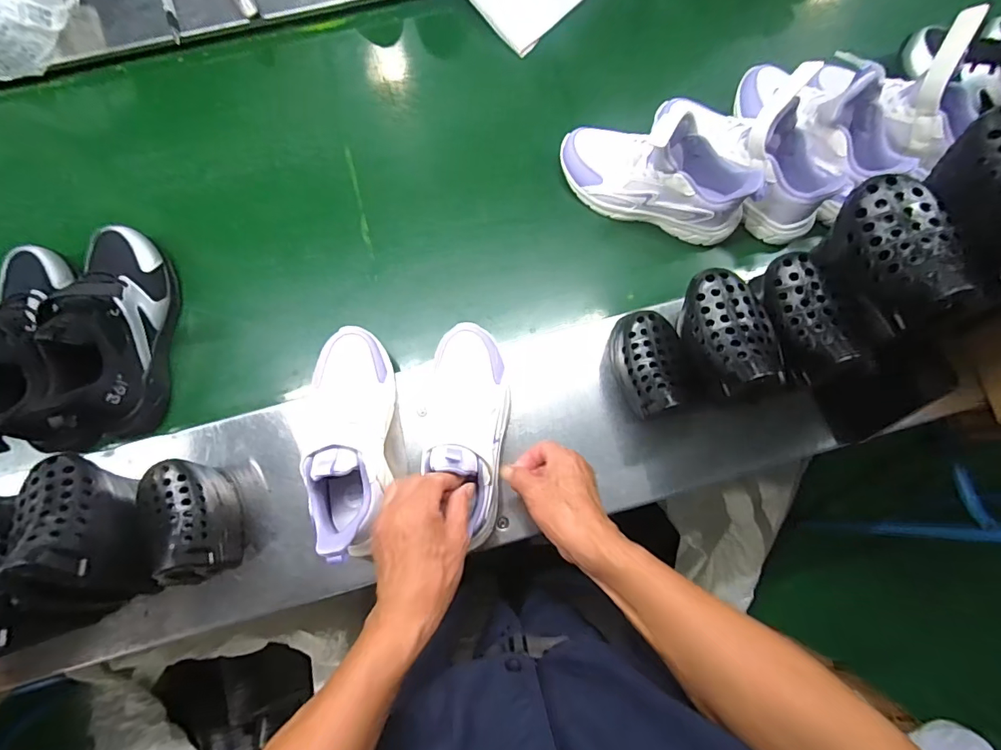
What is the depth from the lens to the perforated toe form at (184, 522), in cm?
50.3
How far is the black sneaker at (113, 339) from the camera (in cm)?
56.2
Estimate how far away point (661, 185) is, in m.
0.558
